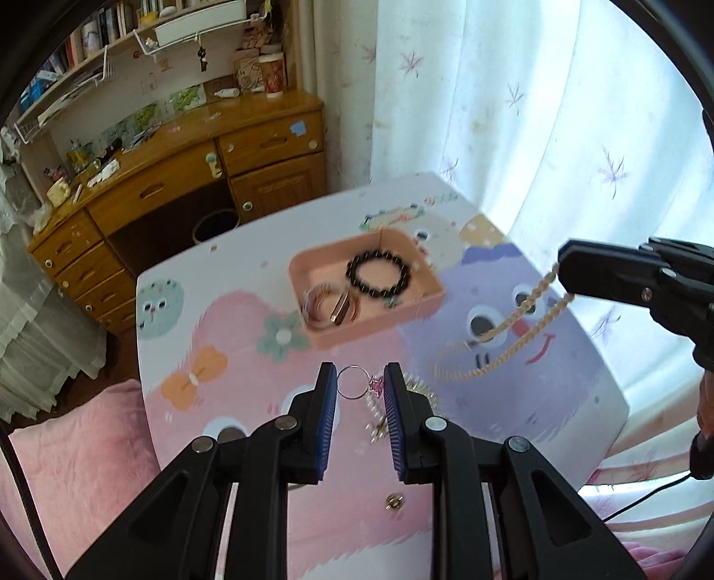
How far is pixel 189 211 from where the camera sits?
3.508ft

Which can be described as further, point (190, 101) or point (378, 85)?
point (190, 101)

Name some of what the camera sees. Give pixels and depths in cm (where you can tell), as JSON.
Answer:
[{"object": "black bead bracelet", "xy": [378, 272]}, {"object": "silver hoop", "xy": [351, 381]}, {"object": "worktop", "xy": [214, 286], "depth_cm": 39.1}, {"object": "pale gold rope chain", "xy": [534, 292]}]

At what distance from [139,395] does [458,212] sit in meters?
0.805

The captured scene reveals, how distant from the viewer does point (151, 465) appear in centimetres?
37.6

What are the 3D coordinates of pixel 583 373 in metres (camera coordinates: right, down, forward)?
(0.362, 0.112, 0.314)

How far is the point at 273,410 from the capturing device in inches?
11.71

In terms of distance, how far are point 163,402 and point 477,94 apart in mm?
675

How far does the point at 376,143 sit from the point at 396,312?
44.5 centimetres

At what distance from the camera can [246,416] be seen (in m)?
0.292

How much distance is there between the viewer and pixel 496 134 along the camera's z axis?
363 mm

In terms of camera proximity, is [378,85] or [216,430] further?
[378,85]

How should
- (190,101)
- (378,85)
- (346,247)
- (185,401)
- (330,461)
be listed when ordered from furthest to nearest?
(190,101)
(378,85)
(346,247)
(185,401)
(330,461)

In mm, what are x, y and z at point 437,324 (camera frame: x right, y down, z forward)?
(111, 30, 361)

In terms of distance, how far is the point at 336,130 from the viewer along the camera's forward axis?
73.1 centimetres

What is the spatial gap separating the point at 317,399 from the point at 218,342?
30.5 centimetres

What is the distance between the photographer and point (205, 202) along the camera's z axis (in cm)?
105.9

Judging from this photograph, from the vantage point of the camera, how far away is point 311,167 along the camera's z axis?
2.861 feet
